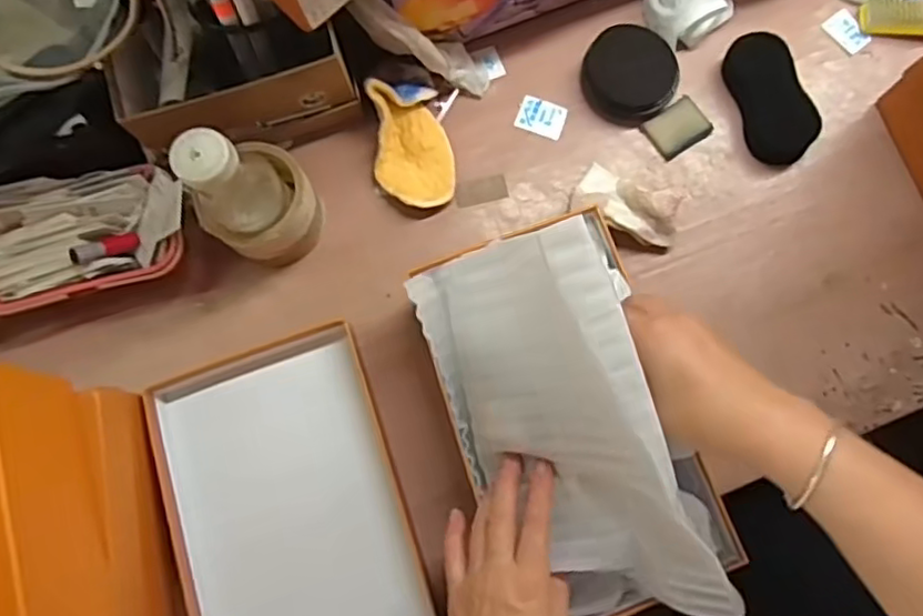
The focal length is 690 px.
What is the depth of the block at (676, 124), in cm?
67.7
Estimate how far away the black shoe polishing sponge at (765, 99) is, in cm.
67.0
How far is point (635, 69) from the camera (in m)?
0.653
